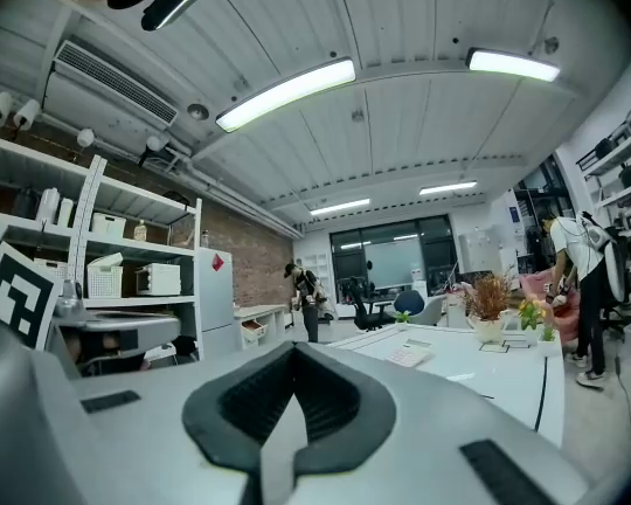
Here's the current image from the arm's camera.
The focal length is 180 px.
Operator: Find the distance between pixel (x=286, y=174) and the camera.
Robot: 9.1 ft
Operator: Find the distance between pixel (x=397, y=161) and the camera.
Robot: 8.7 ft
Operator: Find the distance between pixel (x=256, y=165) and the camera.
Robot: 7.9 ft
